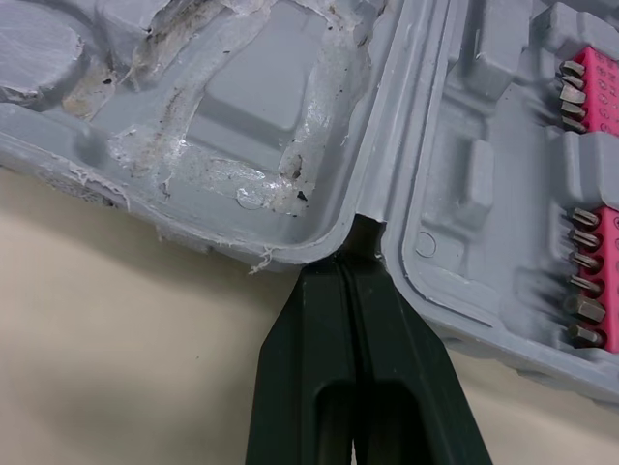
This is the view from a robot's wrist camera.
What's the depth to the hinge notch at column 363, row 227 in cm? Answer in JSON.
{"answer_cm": 9.1}
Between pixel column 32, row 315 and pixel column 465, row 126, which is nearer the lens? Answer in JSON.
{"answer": "pixel column 32, row 315"}
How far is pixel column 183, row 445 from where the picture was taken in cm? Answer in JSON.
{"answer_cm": 8.3}
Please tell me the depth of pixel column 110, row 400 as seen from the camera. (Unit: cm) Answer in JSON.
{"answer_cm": 8.3}
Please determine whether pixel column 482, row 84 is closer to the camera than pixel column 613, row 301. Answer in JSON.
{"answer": false}
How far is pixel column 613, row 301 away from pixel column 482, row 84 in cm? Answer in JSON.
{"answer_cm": 8.1}
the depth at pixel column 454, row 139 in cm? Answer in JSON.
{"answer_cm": 12.4}
